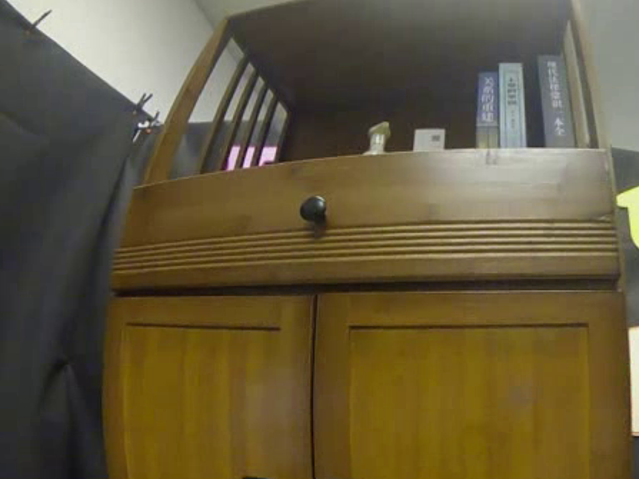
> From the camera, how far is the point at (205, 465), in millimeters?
It's roughly 414 mm from the lens.
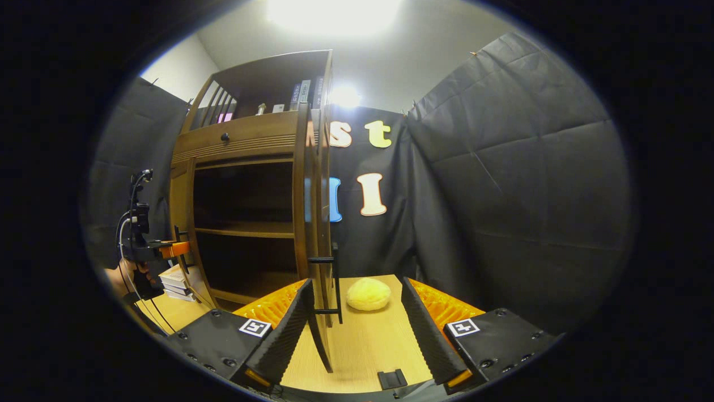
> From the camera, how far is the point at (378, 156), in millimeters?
It's roughly 1298 mm from the lens.
